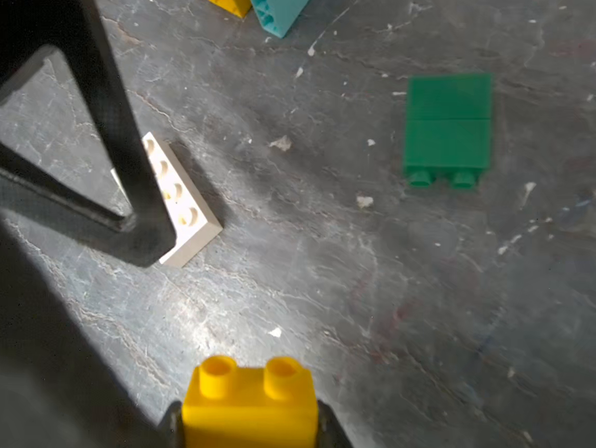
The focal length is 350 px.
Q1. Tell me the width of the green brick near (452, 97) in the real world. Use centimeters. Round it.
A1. Around 2 cm across.

